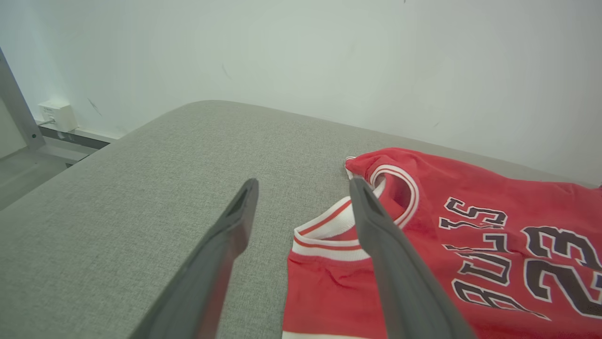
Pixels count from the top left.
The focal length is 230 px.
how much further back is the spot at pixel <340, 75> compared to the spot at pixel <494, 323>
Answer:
Roughly 399 mm.
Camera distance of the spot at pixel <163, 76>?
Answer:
Roughly 630 mm.
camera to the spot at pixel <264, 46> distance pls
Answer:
Roughly 553 mm.
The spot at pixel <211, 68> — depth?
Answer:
Roughly 599 mm.
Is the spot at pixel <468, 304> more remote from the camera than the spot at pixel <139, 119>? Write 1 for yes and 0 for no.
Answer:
0
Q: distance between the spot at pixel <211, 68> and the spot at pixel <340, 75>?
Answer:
Roughly 334 mm.
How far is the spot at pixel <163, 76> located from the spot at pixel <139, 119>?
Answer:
Roughly 183 mm.
